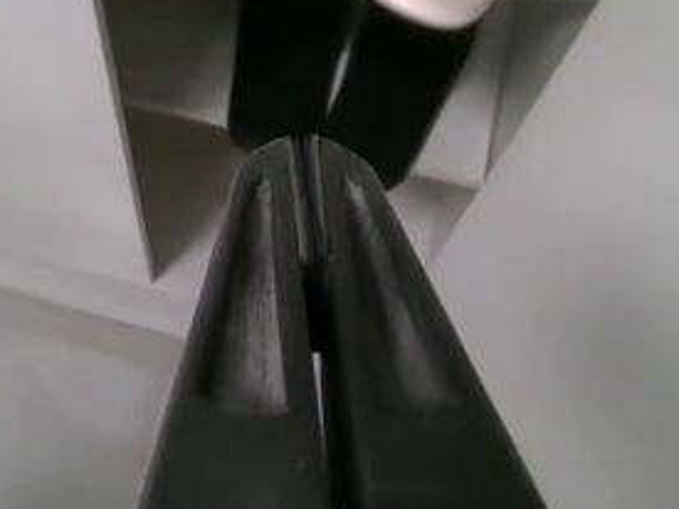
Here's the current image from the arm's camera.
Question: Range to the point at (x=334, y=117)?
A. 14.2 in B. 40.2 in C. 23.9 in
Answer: C.

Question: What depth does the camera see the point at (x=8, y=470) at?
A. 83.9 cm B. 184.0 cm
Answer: A.

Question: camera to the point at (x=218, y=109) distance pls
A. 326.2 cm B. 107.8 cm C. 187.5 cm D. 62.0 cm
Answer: D.

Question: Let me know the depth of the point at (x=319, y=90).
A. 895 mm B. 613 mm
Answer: B.

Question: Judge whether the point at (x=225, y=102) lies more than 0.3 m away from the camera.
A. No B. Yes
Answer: B.

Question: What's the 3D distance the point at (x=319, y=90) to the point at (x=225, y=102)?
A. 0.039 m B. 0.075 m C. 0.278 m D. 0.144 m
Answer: B.

